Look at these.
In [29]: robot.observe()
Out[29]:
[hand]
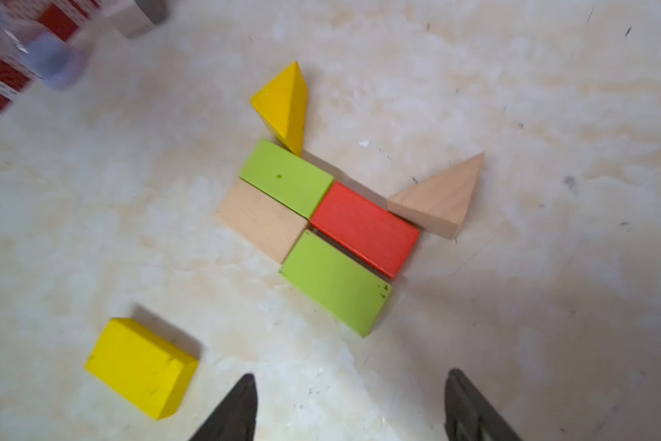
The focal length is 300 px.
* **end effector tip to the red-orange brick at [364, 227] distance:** 9.3 cm.
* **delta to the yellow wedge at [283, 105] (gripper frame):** 4.1 cm left / 6.6 cm up / 13.9 cm forward.
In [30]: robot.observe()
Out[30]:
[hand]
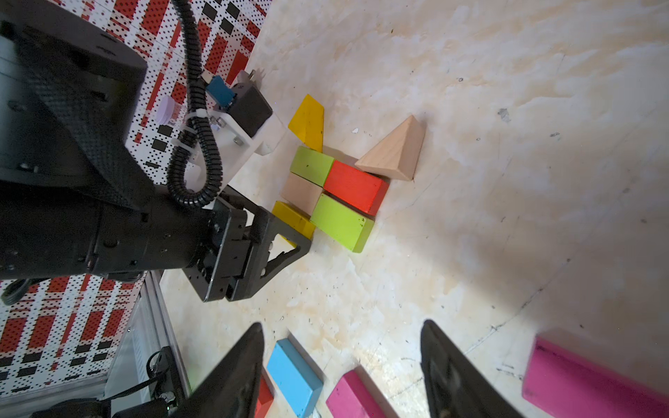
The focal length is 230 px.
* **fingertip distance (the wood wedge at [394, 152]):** 12.7 cm.
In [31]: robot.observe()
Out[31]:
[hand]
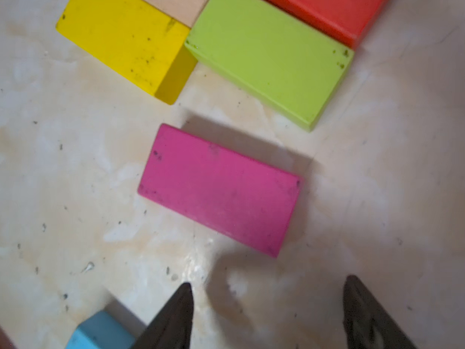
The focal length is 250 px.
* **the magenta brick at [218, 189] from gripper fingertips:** 4.3 cm.
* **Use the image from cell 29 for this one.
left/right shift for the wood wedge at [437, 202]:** 4.7 cm right.
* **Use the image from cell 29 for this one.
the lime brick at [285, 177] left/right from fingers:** 4.0 cm left.
